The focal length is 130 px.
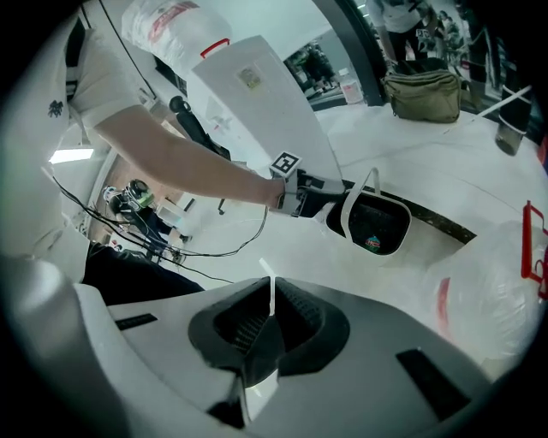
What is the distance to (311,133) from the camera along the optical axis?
0.450m

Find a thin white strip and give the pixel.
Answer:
(271, 292)

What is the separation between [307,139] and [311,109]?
0.123 meters

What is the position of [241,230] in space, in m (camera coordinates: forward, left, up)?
(1.154, 0.293, -0.121)

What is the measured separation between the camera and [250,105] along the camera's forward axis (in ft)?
1.016

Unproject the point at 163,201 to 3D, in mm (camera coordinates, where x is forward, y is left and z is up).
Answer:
(2518, 2606, 375)

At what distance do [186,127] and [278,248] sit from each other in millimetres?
1318

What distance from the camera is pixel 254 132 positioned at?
0.353m

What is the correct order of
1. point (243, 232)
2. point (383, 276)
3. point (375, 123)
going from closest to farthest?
point (375, 123), point (383, 276), point (243, 232)

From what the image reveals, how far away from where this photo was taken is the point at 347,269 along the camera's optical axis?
52.2cm

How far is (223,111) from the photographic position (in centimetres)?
30.6

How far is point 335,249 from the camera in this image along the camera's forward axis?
23.78 inches

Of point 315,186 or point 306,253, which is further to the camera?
point 306,253

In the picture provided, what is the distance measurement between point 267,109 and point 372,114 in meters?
0.434

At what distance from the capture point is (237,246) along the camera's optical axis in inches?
42.11

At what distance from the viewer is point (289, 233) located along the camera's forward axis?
82.8 centimetres

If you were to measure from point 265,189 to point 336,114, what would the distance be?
0.615 m

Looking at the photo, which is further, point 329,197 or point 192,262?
point 192,262
